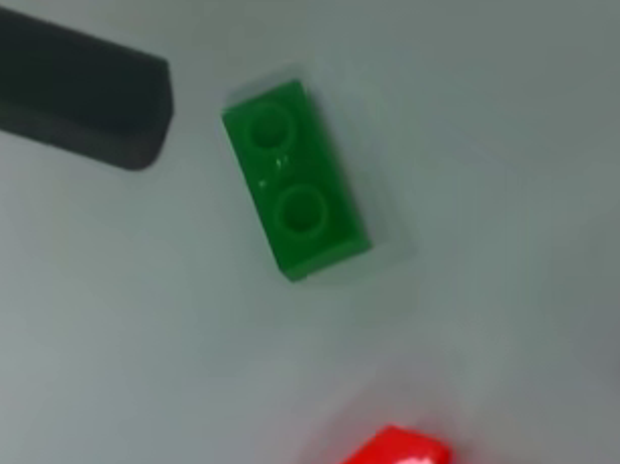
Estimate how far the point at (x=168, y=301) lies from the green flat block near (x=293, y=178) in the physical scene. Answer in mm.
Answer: 33mm
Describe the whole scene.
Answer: A green toy brick with two round studs lies on a plain pale grey surface. A dark, blunt-ended object reaches in from the upper left, probably part of the gripper. Part of a bright red object shows at the bottom edge.
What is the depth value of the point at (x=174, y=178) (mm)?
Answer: 224mm
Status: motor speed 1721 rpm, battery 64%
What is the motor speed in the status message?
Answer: The motor speed is 1721 rpm.
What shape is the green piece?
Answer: It is a rectangular brick with two round studs on top.
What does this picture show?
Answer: It shows a close view of a green toy brick on a pale surface, with a dark object at the upper left and part of a red object at the bottom edge.
